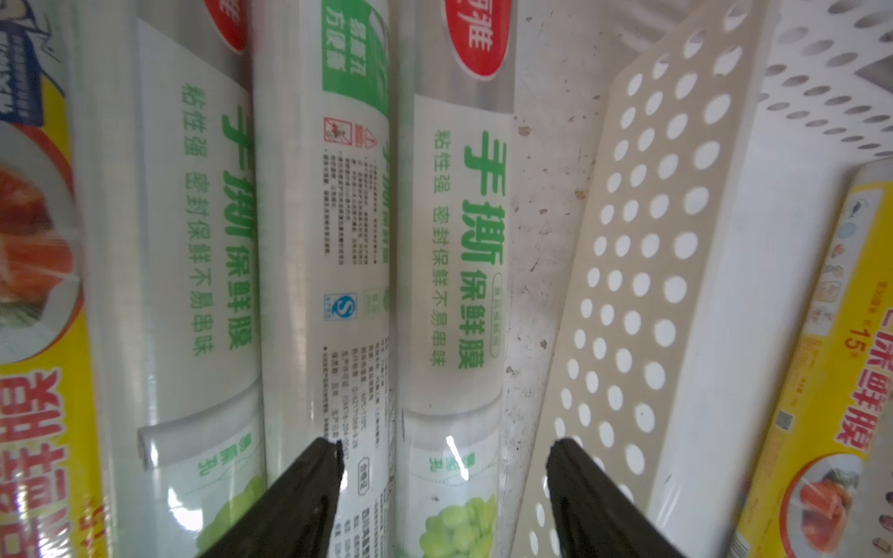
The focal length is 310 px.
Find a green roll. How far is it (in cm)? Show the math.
Pixel: (454, 242)
Edges: (398, 278), (508, 279)
Size in pixels = sqrt((508 - 398)^2 + (279 - 278)^2) = 110 px
Actual size: about 4.3 cm
Distance from the camera = focal length * actual size / size in pixels = 310 * 4.3 / 110 = 12.1 cm
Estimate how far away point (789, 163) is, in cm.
20.0
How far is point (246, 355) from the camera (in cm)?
11.3
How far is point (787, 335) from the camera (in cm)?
21.4
